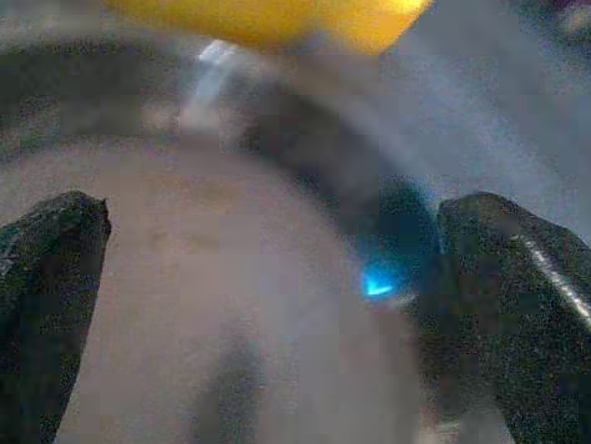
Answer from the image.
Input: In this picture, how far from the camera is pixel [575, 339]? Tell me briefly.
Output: Pixel [575, 339] sits about 6.5 cm away.
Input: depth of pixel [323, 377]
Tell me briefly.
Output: Estimated at 14.8 cm.
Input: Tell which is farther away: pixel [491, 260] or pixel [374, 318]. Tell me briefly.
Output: That's pixel [374, 318].
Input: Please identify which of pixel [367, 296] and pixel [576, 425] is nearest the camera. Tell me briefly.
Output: Pixel [576, 425] is nearer the lens.
